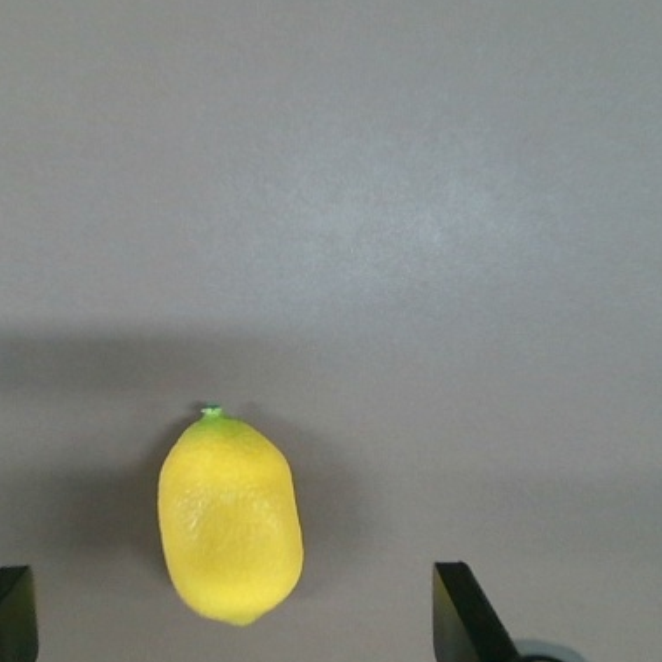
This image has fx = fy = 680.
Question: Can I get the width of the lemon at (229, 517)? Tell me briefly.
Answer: In reality, the lemon at (229, 517) is 6 cm wide.

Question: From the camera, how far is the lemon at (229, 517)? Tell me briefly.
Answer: The estimated depth of the lemon at (229, 517) from the camera is 25 cm.

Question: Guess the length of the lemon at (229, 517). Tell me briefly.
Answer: The longest visible dimension of the lemon at (229, 517) is 9 cm.

